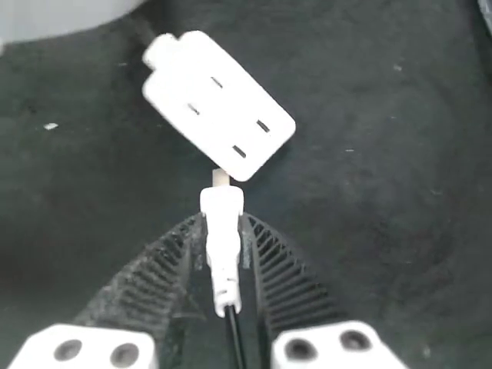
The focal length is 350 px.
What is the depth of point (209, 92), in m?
0.13
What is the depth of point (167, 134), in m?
0.14
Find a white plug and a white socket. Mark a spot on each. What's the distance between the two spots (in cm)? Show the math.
White plug: at (221, 230), depth ≈ 12.3 cm
White socket: at (218, 104), depth ≈ 13.1 cm
Gap across the image ≈ 4.6 cm
Depth gap = 13.1 - 12.3 = 0.8 cm
Total distance = sqrt(gap across the image^2 + depth gap^2) = sqrt(4.6^2 + 0.8^2) = 4.7 cm
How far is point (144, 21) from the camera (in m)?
0.13
